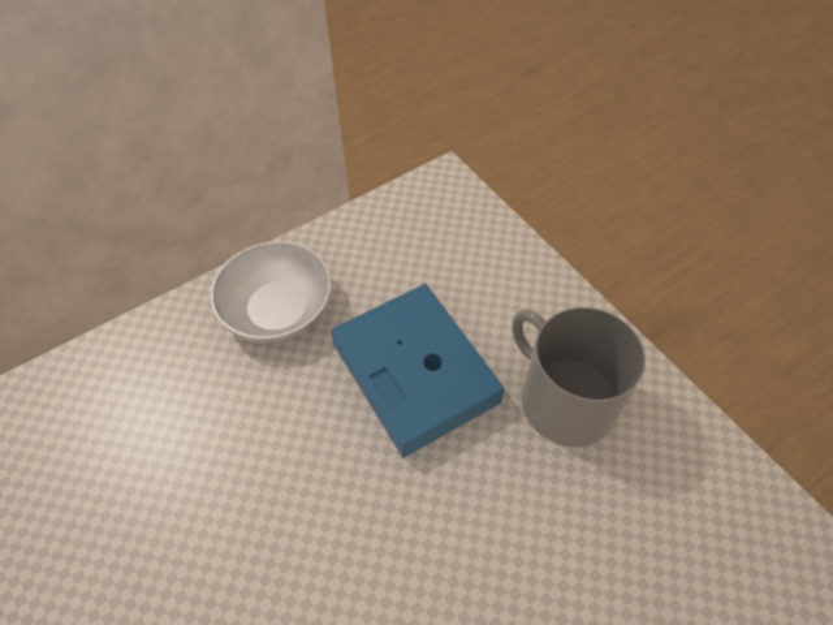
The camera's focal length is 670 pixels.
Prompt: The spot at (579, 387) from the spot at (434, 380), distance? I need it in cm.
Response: approximately 13 centimeters

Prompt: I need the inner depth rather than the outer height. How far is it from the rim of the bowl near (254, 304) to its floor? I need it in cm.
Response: approximately 3 centimeters

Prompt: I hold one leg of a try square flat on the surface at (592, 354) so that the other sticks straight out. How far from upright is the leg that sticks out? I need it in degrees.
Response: approximately 90°

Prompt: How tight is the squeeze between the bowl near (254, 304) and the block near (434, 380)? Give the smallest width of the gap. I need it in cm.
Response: approximately 2 centimeters

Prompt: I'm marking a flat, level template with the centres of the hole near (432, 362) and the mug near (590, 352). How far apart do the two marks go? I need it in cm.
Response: approximately 12 centimeters

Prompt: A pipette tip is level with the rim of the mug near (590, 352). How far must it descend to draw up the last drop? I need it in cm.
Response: approximately 8 centimeters

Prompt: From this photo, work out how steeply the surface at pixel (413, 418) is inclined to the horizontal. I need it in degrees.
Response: approximately 0°

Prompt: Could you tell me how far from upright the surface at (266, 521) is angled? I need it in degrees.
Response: approximately 90°

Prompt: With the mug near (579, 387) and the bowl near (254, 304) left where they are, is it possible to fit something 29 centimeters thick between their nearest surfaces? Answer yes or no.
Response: no

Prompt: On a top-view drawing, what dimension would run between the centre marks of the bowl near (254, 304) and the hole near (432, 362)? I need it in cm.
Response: approximately 17 centimeters

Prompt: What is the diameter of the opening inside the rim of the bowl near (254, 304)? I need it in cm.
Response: approximately 11 centimeters

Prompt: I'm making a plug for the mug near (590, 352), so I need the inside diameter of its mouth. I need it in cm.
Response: approximately 8 centimeters

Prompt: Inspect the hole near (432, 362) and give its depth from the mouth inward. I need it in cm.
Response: approximately 2 centimeters

